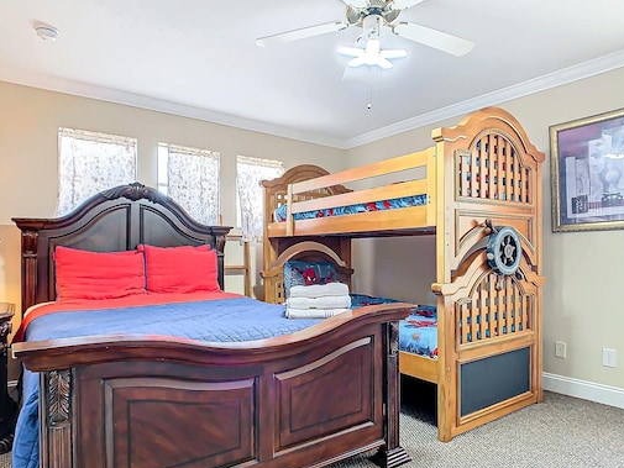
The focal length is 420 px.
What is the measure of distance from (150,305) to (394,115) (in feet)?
10.2

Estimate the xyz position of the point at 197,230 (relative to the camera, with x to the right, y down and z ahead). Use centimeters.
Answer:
(-105, -3, 383)

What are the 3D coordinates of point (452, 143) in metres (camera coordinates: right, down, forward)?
(0.84, -0.54, 2.62)

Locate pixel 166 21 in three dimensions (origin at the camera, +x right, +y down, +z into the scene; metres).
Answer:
(-0.88, -1.28, 2.59)

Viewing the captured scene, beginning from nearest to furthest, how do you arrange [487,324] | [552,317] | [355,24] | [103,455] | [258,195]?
[103,455]
[355,24]
[487,324]
[552,317]
[258,195]

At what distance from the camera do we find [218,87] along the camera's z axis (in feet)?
11.8

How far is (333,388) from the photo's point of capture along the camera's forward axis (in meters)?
1.99

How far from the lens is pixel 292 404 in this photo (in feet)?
6.03

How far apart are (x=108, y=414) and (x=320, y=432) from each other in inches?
38.4

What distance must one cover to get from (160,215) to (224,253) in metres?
0.73

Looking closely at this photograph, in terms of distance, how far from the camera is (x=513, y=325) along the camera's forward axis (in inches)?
119

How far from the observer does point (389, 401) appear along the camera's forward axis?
218cm

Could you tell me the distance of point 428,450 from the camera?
237 centimetres

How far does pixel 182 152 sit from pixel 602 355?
389 cm

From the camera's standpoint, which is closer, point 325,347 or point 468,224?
point 325,347

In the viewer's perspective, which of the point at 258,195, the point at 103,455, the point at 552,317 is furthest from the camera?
the point at 258,195

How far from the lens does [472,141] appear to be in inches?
108

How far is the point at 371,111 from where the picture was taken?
4.36 metres

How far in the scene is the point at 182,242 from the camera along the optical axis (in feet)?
12.2

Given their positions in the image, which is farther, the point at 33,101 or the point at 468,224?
the point at 33,101

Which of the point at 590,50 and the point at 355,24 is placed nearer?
the point at 355,24

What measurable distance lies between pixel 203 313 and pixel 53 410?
1114mm

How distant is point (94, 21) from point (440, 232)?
8.00 feet
